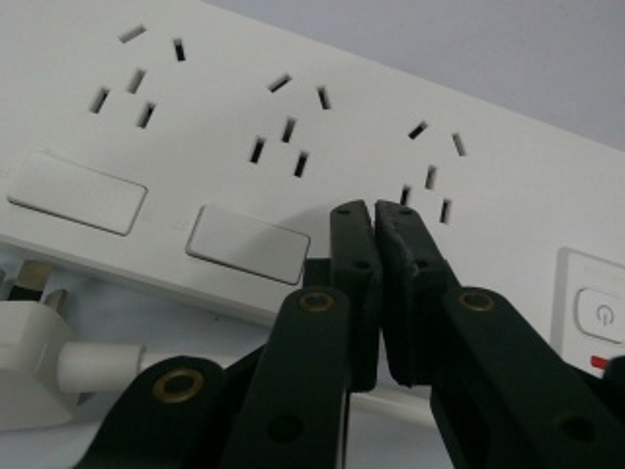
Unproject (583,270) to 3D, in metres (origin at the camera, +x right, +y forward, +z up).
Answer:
(0.079, 0.119, -0.011)

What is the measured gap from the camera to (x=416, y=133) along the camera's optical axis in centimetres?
12.5

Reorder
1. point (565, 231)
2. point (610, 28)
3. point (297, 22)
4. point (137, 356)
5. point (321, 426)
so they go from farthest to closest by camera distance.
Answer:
point (610, 28) → point (297, 22) → point (565, 231) → point (137, 356) → point (321, 426)

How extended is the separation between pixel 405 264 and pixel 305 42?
0.084m

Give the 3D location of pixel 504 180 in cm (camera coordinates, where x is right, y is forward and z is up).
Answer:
(5.8, 12.4, 1.6)

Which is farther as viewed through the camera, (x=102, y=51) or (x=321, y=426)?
(x=102, y=51)

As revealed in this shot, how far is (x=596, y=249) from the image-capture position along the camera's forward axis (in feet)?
0.401

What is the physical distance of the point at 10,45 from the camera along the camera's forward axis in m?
0.117

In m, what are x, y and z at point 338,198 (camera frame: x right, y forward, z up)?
(0.007, 0.116, 0.010)

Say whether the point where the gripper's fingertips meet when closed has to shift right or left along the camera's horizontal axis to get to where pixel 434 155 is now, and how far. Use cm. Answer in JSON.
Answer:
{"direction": "right", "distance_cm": 1.8}

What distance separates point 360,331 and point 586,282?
0.082 meters

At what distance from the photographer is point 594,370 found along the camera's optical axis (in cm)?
11.1

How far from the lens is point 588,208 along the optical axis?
126 millimetres

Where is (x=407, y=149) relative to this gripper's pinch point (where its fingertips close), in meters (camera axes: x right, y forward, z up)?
(0.010, 0.012, 0.027)

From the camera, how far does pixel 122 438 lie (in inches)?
2.04

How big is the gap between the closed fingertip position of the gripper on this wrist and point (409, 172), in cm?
2.4

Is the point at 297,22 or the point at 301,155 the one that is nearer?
the point at 301,155

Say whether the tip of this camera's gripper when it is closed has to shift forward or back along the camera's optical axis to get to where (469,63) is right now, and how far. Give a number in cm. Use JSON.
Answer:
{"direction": "forward", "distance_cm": 5.6}

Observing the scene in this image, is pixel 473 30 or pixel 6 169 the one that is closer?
pixel 6 169

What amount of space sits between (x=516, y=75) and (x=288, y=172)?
0.115 m

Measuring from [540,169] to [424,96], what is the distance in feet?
0.140

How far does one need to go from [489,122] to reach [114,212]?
111 mm

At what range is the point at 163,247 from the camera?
107 millimetres

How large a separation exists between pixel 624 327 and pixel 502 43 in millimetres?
121

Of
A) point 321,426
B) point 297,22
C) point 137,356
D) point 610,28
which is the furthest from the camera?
point 610,28

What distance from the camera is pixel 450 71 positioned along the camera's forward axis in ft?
0.538

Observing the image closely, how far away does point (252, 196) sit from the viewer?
113mm
